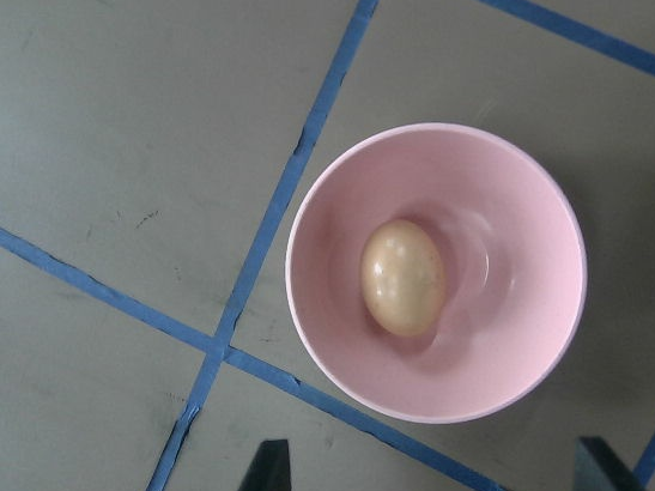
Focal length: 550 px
**Question:** If you moved each item into the custom-cut foam slot meant for the other, which would drop in easily, the egg at (402, 282) or the pink bowl at (498, 219)?
**Answer:** the egg

**Question:** Which vertical edge of the picture, right or left, is nearest to the pink bowl at (498, 219)?
**Answer:** right

**Question:** For a close-range photo scan at the same distance, which of the egg at (402, 282) or the pink bowl at (498, 219) would take fewer shots to cover completely?
**Answer:** the egg

